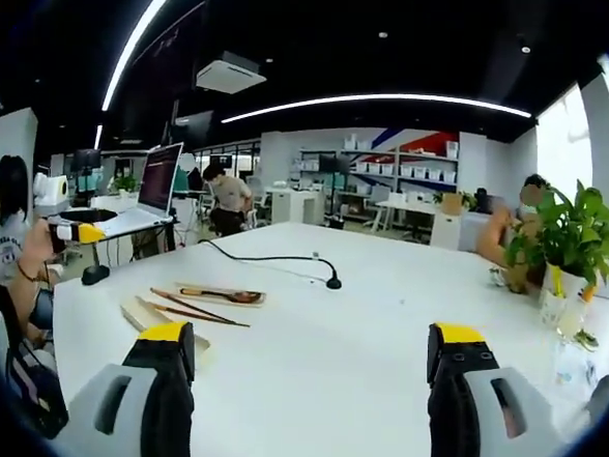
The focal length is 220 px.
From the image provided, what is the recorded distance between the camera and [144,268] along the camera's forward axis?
495 millimetres

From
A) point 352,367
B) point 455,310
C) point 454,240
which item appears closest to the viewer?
point 352,367

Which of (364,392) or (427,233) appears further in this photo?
(427,233)

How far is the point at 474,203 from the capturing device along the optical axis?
7.627 feet

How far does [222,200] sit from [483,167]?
4.956m

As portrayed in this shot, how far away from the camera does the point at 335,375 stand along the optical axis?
24.5 centimetres

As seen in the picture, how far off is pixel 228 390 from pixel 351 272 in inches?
18.00

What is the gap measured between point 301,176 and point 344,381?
538.1 cm

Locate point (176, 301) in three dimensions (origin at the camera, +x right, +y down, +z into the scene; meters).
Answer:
(-0.268, 0.151, 0.381)

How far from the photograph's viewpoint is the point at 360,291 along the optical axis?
48.5cm

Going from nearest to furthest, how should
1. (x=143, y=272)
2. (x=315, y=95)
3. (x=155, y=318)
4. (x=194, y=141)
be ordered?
1. (x=155, y=318)
2. (x=143, y=272)
3. (x=194, y=141)
4. (x=315, y=95)

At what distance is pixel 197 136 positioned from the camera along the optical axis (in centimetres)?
162.4

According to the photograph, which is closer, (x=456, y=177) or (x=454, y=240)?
(x=454, y=240)

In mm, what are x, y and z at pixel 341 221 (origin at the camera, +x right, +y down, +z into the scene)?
(635, -126, 3745)

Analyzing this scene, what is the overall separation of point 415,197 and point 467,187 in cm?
216.0

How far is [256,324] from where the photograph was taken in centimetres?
35.0

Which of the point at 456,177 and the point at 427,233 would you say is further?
the point at 456,177

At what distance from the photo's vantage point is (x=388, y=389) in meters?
0.212

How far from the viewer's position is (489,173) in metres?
3.306

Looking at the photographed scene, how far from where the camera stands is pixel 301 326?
35.4 cm

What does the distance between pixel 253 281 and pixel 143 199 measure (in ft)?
1.997

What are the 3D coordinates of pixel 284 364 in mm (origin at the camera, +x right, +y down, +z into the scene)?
(-30, 191, 264)

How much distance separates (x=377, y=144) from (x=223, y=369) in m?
5.229
